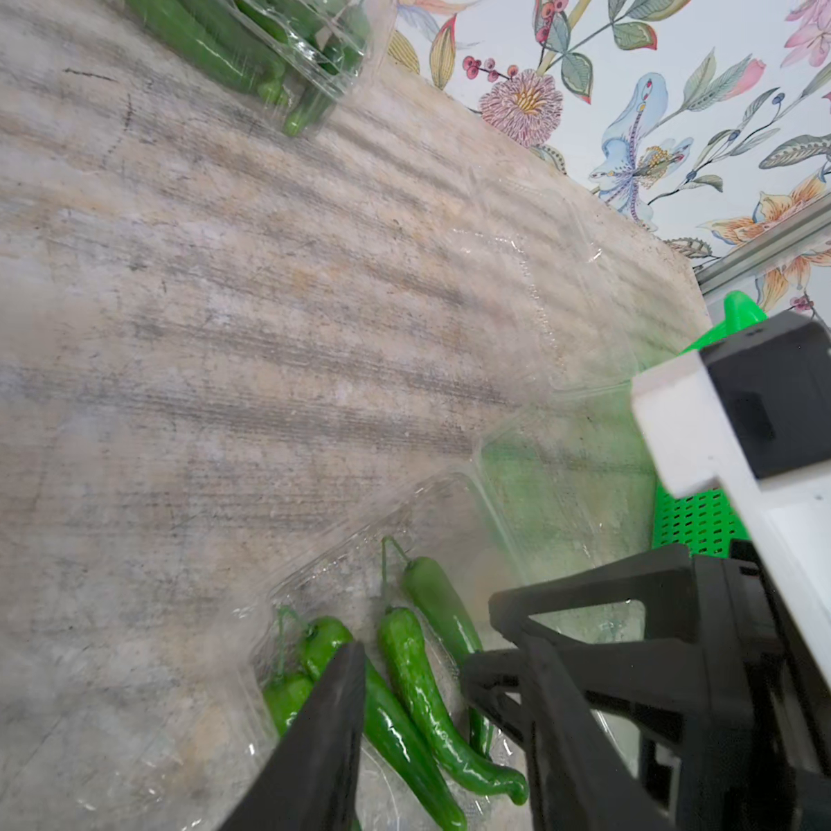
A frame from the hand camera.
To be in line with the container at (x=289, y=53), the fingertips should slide 4 in left.
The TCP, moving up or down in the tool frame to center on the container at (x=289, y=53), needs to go 5 in up.
